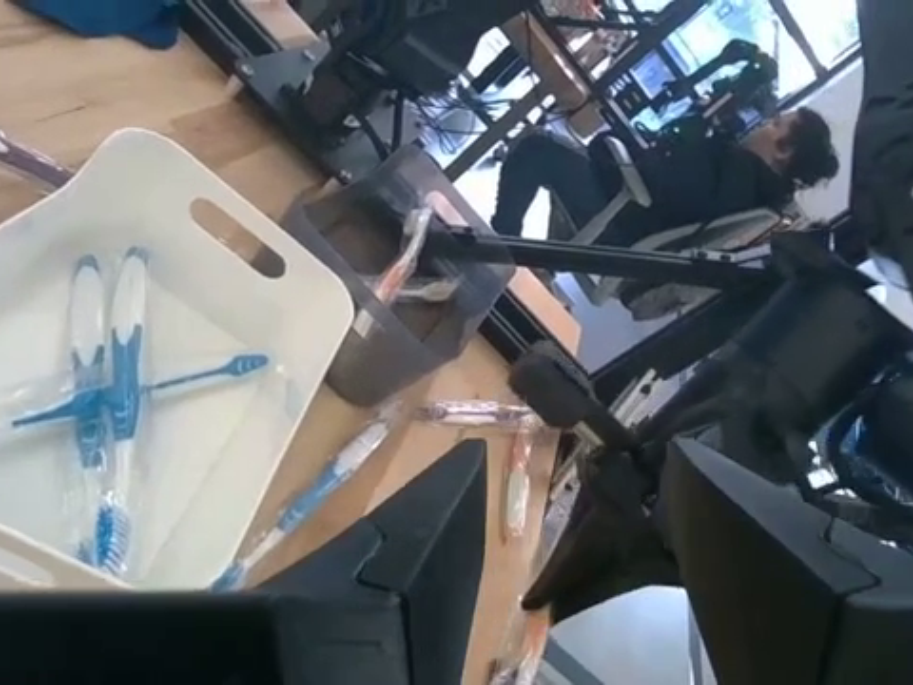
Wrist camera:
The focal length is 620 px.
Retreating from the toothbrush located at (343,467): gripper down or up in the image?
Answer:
Up
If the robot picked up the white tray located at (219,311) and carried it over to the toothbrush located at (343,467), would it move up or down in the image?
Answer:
Down
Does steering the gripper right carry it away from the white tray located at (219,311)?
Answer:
Yes
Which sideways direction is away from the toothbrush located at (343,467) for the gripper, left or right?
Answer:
Right
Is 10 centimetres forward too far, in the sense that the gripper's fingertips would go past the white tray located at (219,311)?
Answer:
No
